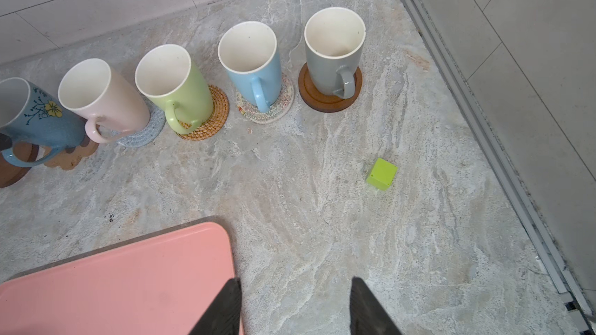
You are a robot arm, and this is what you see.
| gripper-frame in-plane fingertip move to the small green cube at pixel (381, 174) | Right 12.4 cm, down 8.4 cm |
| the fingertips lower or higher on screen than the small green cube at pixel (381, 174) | Lower |
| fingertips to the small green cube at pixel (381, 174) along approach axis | 22.2 cm |
